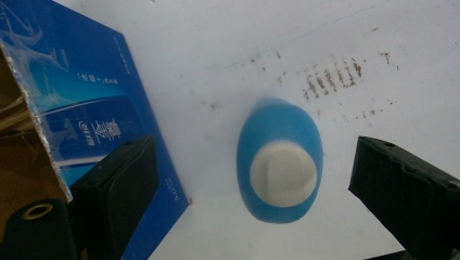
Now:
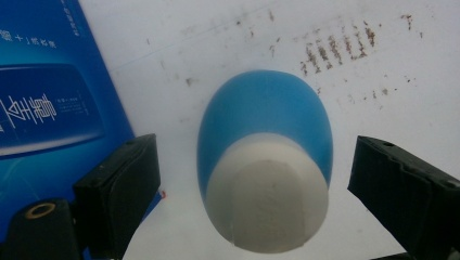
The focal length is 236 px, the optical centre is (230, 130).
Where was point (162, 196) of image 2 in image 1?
[189, 203]
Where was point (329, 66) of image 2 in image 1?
[326, 93]
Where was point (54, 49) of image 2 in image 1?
[117, 85]
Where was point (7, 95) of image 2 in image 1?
[94, 120]
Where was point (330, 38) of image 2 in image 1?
[326, 71]
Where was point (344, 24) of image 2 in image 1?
[336, 60]
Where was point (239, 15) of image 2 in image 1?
[253, 55]
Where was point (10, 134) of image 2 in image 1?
[98, 147]
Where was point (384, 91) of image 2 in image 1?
[372, 112]
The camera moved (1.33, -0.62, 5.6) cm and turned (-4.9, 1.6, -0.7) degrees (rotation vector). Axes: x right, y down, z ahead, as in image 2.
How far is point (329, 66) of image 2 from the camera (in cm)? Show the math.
In image 1: (326, 93)
Lens distortion: small
With the camera's turn undone = (326, 93) rotated by (4.9, -1.6, 0.7) degrees = (321, 74)
Disparity in x = 321 - 329 = -8 px, too small to triangulate
Depth by eye: about 23.0 cm
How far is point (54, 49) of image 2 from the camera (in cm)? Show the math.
In image 1: (117, 85)
Lens distortion: small
With the camera's turn undone = (117, 85) rotated by (4.9, -1.6, 0.7) degrees = (107, 61)
Disparity in x = 107 - 54 = 53 px
Pixels from centre = 107 - 230 = -123 px
Depth = (focal length * move right - pixels from centre * move ahead) / disparity = (236 * 1.33 - (-123) * 5.6) / 53 = (313.88 - (-688.8)) / 53 = 1002.68 / 53 = 18.9 cm
